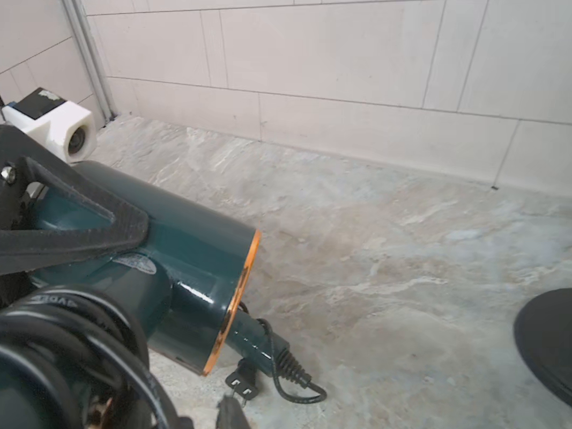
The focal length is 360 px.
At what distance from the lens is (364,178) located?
0.56 m

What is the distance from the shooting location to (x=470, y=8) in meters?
0.46

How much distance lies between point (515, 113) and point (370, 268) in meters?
0.24

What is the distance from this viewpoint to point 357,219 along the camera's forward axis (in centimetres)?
50.0

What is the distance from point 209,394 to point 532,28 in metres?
0.48

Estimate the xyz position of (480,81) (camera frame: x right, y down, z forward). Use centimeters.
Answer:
(21.4, -14.5, 50.0)

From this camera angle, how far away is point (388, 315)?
0.40 meters

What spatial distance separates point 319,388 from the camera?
34.5 cm

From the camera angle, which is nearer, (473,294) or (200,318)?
(200,318)

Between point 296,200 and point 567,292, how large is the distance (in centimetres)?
27.2

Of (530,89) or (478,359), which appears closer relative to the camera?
(478,359)

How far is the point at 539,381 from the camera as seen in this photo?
0.37m

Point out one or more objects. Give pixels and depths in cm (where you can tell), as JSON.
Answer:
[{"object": "plug", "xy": [240, 385], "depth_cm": 33.3}, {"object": "black cord", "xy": [41, 324]}, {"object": "teal hair dryer", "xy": [186, 268], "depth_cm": 16.0}]

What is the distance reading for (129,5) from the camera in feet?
2.04

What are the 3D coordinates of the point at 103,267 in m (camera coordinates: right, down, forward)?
(-0.083, 0.023, 0.150)

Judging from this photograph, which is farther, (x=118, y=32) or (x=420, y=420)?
(x=118, y=32)

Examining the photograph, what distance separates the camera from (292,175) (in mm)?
567

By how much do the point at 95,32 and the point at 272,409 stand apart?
0.75 meters
